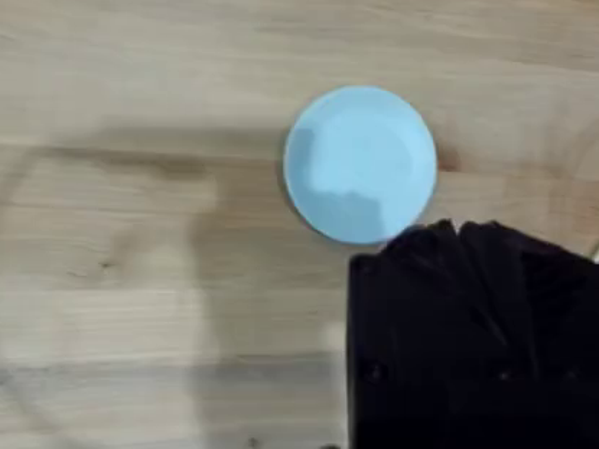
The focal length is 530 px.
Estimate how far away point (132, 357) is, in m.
0.346
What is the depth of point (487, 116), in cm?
41.3
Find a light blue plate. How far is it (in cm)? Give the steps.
Position in the image: (361, 153)
Endpoints: (359, 87), (359, 243)
Apparent span = 243 - 87 = 156 px
Real span ~ 11.2 cm
Distance = focal length * real span / apparent span = 530 * 11.2 / 156 = 38.1 cm
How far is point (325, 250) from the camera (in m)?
0.381
